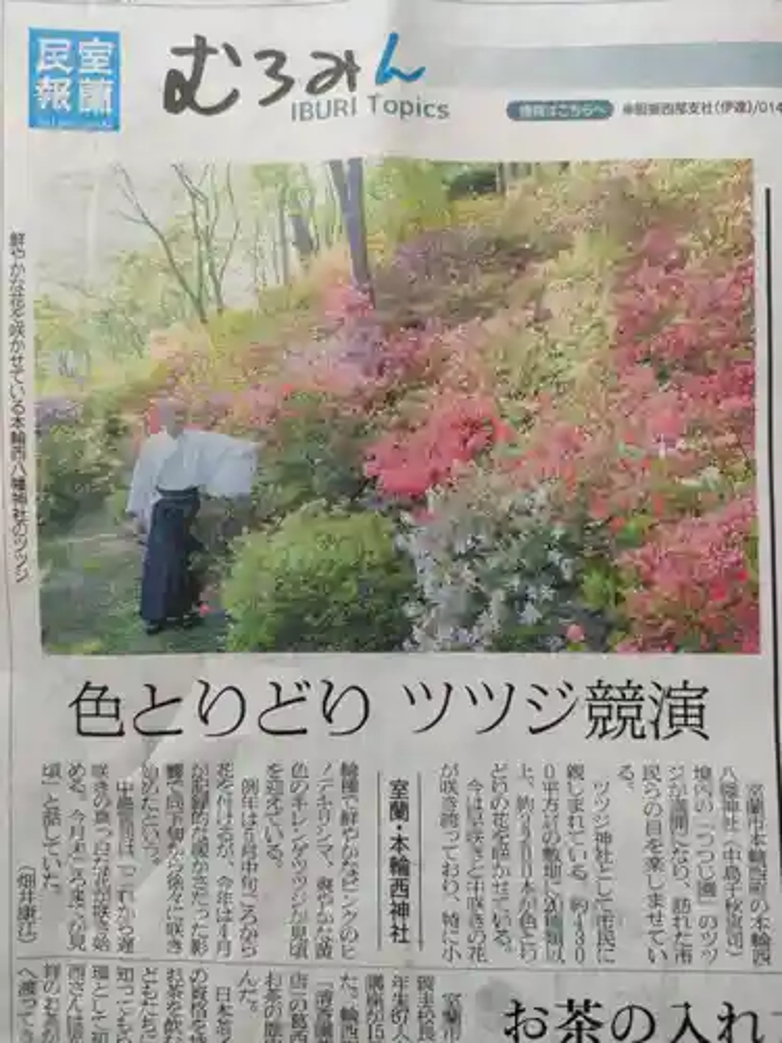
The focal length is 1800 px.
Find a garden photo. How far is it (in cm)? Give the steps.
Location: (393, 409)
Endpoints: (36, 409), (749, 409)
Apparent size = 749 − 36 = 713 px
True size ≈ 14.8 cm
Depth = focal length × true size ÷ apparent size = 1800 × 14.8 ÷ 713 = 37.4 cm
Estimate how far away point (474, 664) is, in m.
0.370
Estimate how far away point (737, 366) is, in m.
0.370
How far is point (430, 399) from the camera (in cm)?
37.3
